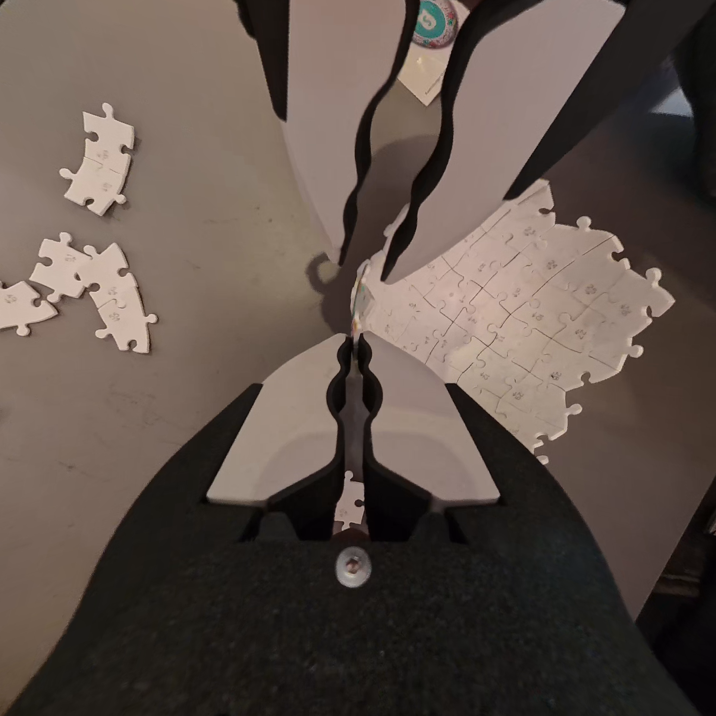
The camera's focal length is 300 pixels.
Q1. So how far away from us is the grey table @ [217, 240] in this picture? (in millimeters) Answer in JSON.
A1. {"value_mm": 194}

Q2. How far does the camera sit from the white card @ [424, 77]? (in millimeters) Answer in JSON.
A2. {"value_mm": 209}

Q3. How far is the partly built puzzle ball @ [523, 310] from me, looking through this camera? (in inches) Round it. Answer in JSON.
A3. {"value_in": 7}

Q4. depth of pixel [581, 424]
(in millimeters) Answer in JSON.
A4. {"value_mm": 220}

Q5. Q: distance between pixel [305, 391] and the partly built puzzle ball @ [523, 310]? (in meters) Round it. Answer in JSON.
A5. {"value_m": 0.14}

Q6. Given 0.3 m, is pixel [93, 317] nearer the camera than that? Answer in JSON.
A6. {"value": true}

